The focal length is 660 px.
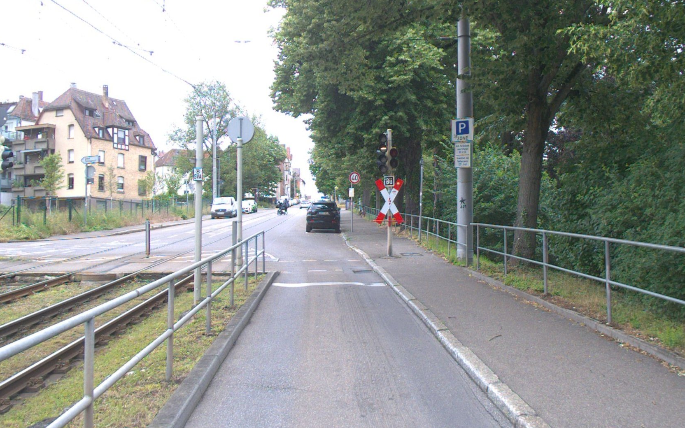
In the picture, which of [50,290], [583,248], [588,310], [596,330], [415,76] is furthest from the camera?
[415,76]

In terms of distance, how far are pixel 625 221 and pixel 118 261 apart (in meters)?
15.3

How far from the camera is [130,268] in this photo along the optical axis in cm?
1795

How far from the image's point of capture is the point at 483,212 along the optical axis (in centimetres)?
2142

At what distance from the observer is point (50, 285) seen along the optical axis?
15.0 meters

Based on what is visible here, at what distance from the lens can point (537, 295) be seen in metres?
9.62

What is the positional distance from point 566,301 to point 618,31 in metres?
3.55

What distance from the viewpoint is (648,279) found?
897cm

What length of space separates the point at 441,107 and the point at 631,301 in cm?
1804

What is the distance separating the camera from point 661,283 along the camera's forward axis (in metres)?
7.70

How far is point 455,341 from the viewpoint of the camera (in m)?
7.27

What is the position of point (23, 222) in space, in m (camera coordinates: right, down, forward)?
(-14.66, 0.36, 30.43)

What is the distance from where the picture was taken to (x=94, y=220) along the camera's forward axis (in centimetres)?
3521

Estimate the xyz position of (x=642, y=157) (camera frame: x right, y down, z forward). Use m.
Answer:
(4.33, -0.77, 9.60)

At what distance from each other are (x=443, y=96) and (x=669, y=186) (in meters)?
18.2

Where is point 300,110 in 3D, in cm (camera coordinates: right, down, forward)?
(-194, -453, 3037)

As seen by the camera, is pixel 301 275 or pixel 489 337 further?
pixel 301 275

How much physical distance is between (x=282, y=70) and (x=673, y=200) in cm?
2376

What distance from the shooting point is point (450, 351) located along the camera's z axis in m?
7.14

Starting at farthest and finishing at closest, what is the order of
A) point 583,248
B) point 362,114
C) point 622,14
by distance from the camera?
point 362,114
point 583,248
point 622,14

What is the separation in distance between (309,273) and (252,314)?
6777 millimetres

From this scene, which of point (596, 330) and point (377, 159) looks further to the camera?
point (377, 159)
